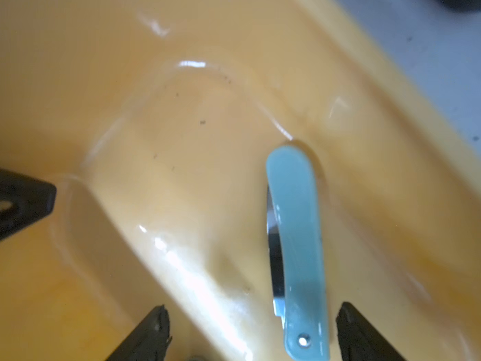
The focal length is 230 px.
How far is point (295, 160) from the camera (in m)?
0.108
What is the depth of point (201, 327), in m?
0.128
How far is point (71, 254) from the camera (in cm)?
13.4
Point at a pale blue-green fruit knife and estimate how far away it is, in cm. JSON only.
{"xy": [292, 197], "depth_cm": 11.0}
